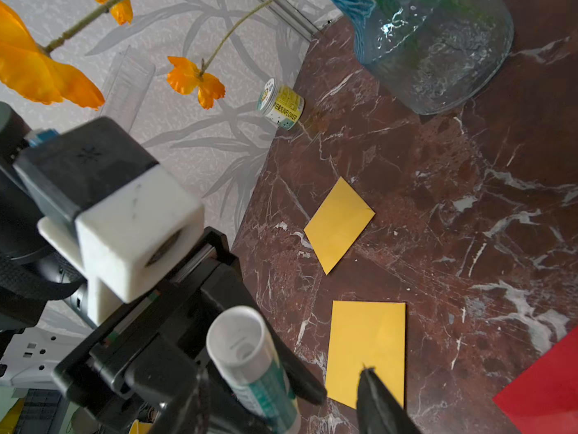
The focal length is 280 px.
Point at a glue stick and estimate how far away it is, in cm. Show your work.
Location: (239, 342)
Edge pixels: (230, 387), (282, 366)
Size in the image = √((282 − 230)² + (387 − 366)²) = 56 px
True size ≈ 2.1 cm
Depth = focal length × true size ÷ size in the image = 280 × 2.1 ÷ 56 = 10.5 cm
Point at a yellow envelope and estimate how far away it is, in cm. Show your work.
Location: (343, 215)
Edge pixels: (315, 252), (357, 195)
Size in the image = √((357 − 315)² + (252 − 195)²) = 71 px
True size ≈ 10.8 cm
Depth = focal length × true size ÷ size in the image = 280 × 10.8 ÷ 71 = 42.6 cm
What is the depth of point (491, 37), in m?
0.280
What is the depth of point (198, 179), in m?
0.747
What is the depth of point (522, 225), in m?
0.234
